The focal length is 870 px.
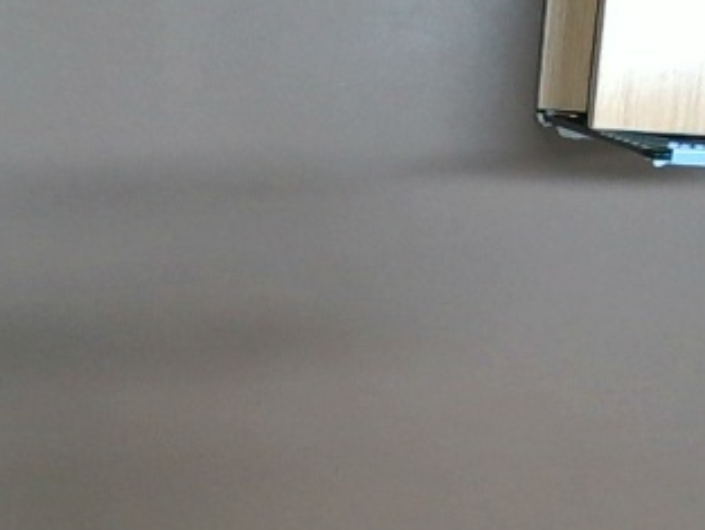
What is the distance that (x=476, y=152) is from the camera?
0.59 m

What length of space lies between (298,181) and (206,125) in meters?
0.07

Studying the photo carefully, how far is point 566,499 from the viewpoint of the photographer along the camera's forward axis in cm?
65.1

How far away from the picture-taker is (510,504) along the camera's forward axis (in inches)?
25.67

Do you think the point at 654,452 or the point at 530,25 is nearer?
the point at 530,25

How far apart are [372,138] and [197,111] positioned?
12.0cm

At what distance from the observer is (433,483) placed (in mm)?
650

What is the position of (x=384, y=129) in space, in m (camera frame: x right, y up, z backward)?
(0.022, 0.092, -0.593)

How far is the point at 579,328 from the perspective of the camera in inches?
24.45

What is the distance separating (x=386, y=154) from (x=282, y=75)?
8.8 cm

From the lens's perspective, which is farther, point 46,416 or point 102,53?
point 46,416

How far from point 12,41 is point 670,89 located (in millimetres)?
421

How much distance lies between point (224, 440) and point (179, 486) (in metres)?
0.05

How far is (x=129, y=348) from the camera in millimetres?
631

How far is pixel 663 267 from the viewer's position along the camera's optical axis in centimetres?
61.0

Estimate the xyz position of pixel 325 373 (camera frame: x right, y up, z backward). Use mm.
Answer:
(-19, -78, -632)

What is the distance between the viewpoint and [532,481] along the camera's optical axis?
0.65m

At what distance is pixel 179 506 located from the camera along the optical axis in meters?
0.66

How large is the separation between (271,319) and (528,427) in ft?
0.67

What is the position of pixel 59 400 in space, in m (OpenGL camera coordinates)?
(-0.214, -0.099, -0.641)

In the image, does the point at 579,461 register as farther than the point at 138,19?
Yes
